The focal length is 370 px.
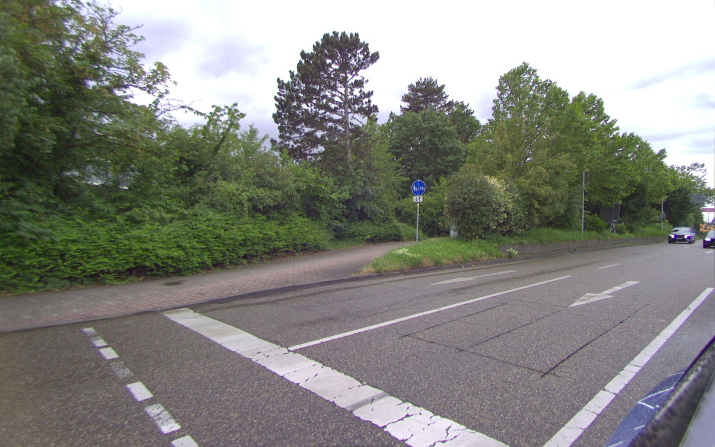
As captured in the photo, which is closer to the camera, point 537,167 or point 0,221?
point 0,221

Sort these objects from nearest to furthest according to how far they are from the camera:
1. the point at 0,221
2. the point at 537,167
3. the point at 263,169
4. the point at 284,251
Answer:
the point at 0,221 < the point at 263,169 < the point at 284,251 < the point at 537,167

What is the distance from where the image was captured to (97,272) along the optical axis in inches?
343

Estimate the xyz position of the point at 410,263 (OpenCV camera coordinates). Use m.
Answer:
(1.84, 1.33, 11.70)

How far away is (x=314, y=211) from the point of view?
58.4ft

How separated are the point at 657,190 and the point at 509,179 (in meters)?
35.3

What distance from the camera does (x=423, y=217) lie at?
105 ft

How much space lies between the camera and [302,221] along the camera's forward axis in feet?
52.8

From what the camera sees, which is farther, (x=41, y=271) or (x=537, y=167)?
(x=537, y=167)

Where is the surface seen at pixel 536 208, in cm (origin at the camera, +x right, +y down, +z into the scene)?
(926, -53, 1859)

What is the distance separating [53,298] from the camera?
684cm

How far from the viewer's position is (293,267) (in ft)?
38.7

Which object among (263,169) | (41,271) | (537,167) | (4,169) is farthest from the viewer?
(537,167)

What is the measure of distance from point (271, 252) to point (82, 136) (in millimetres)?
7325

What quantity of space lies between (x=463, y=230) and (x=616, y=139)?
18.8 metres

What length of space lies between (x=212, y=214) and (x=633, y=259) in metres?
17.5

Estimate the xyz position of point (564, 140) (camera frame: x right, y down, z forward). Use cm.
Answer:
(1225, -436, 2139)

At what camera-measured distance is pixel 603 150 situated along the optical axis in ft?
87.7

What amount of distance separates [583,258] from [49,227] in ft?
62.7

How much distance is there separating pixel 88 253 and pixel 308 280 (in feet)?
16.3

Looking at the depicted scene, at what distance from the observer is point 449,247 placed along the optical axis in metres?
14.1

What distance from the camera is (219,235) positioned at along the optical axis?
1154 centimetres
